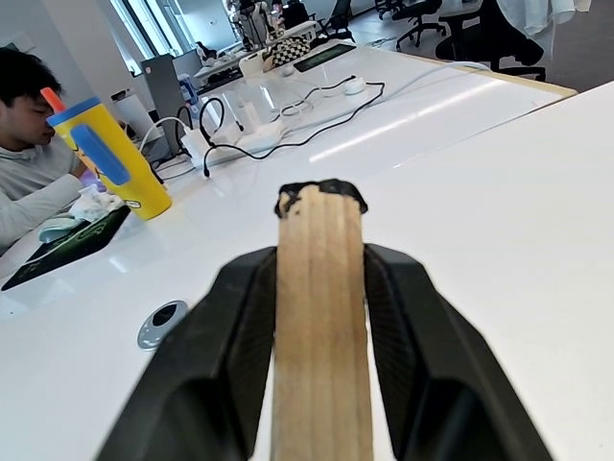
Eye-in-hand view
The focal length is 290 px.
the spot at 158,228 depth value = 51.6 centimetres
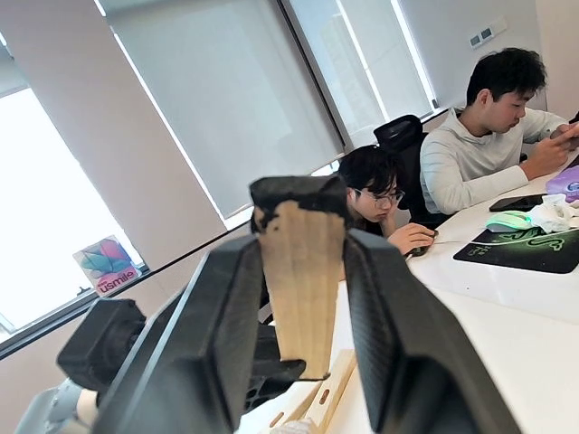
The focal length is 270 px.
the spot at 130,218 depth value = 149.4 centimetres
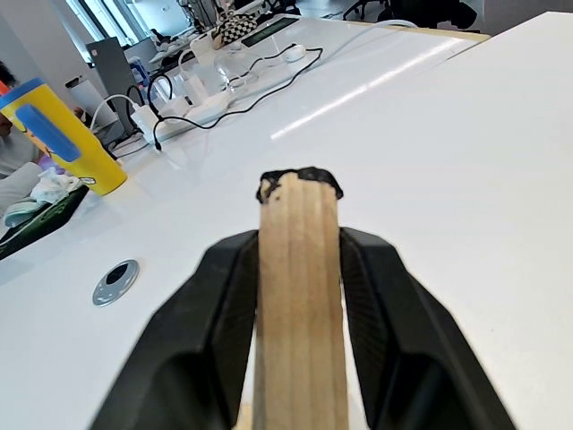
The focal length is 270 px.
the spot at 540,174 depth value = 19.3 centimetres
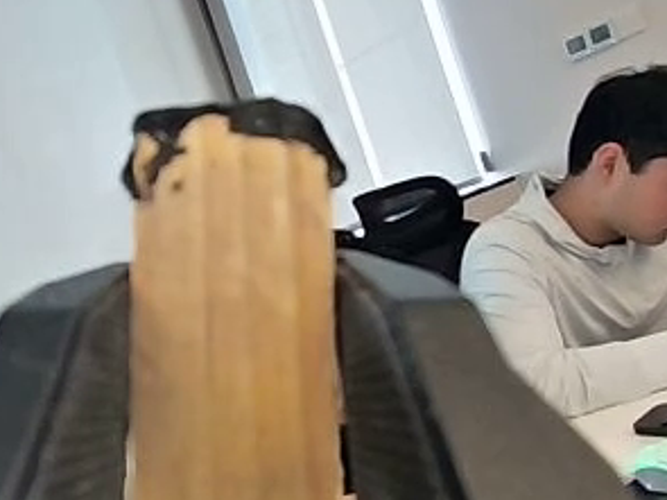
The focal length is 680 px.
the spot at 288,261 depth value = 9.3 centimetres
